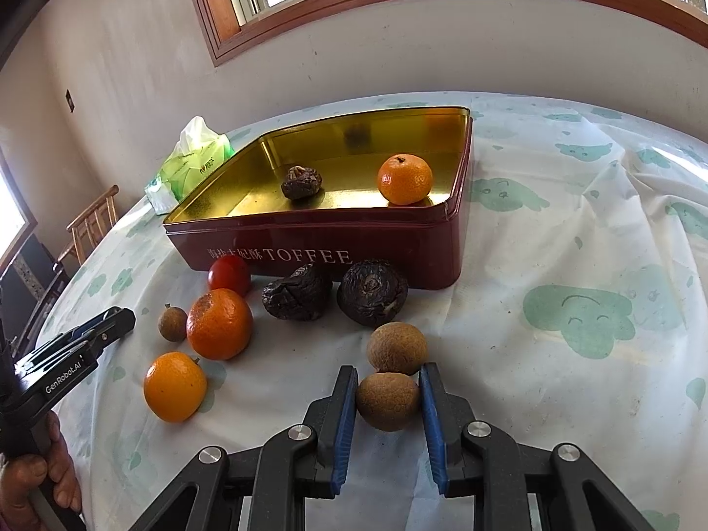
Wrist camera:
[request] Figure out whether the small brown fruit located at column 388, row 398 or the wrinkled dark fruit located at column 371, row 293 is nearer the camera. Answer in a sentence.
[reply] The small brown fruit is closer to the camera.
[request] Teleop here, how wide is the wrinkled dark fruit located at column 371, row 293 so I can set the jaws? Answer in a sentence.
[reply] My estimate is 32 mm.
